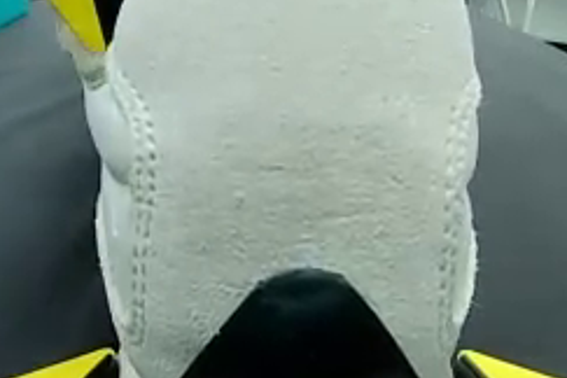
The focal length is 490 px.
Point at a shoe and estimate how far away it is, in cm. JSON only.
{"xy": [295, 71], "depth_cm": 7.1}
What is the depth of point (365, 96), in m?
0.071
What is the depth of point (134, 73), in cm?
7.2
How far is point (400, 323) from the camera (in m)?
0.075
